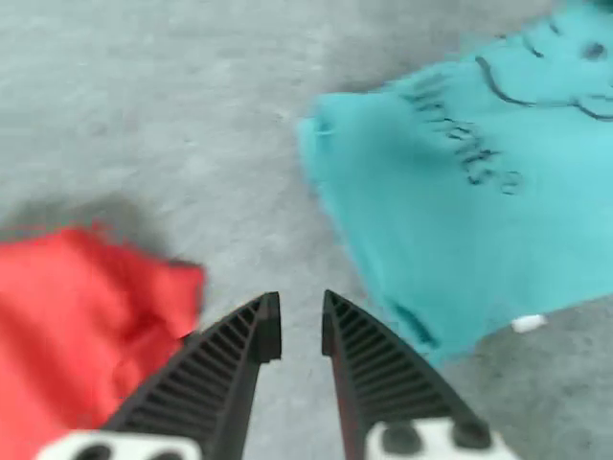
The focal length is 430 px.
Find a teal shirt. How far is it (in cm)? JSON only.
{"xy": [460, 192], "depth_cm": 23.6}
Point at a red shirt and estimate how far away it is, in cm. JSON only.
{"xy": [68, 315], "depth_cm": 20.4}
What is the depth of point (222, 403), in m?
0.087
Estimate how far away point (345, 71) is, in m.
0.251
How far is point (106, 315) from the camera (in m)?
0.203
